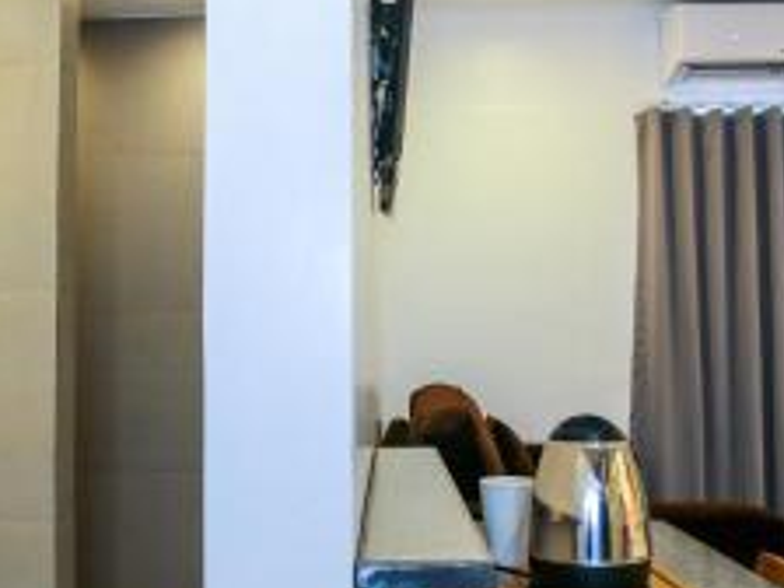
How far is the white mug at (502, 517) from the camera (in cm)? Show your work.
Edge pixels: (506, 475), (506, 569)
True size: about 15.2 cm
Size in pixels = 569 - 475 = 94 px
Focal length: about 920 px
Distance = focal length * true size / size in pixels = 920 * 15.2 / 94 = 148.8 cm
